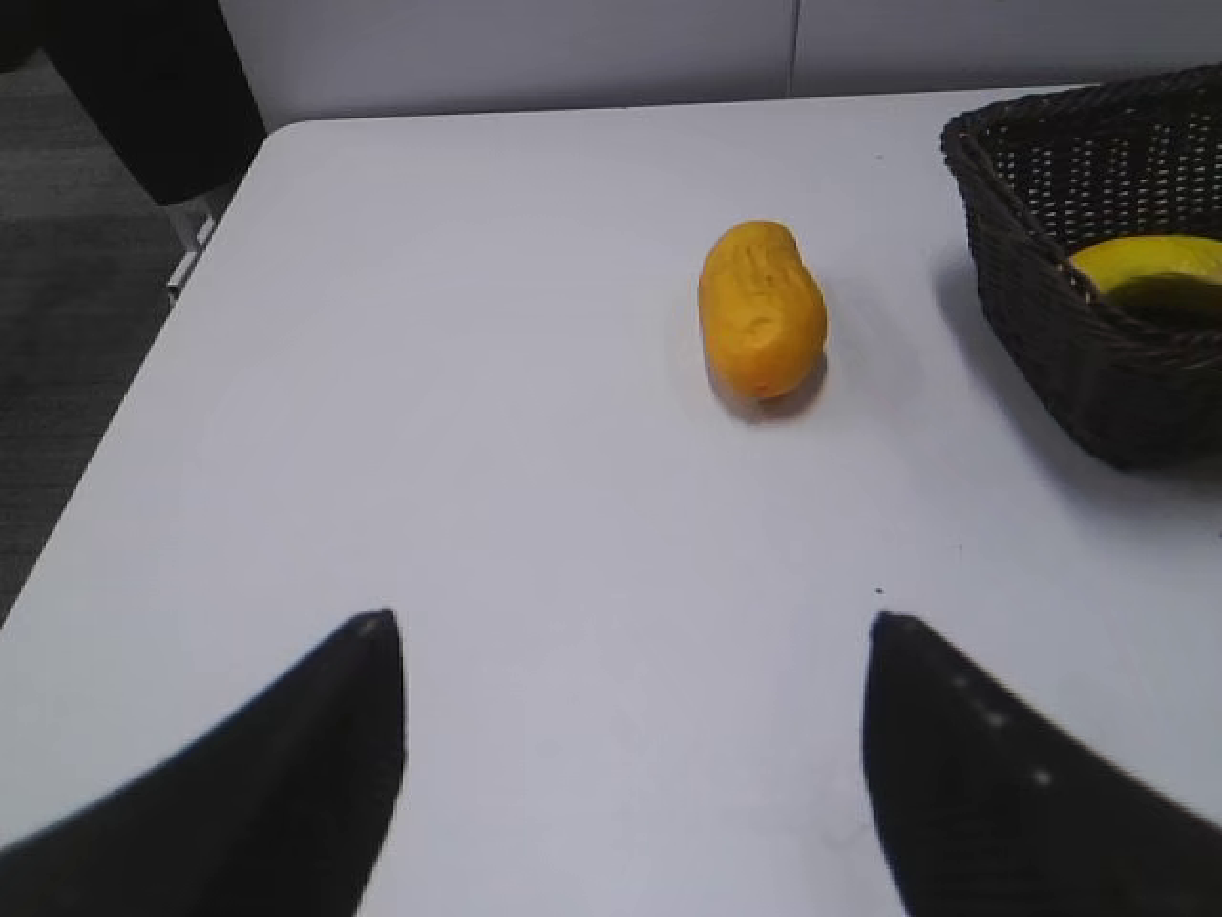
What depth does the camera see the basket at in millimeters? 396
Tell me the width of the stubby orange-yellow fruit in the real world. I need it in millimeters. 63
Quick question, how long is the stubby orange-yellow fruit in millimeters? 102
How far does the banana lie from the point of view of this shot in millimeters? 452
How far do you reckon the basket at (x=1070, y=344) is from the banana at (x=1156, y=274) in millimeters? 96
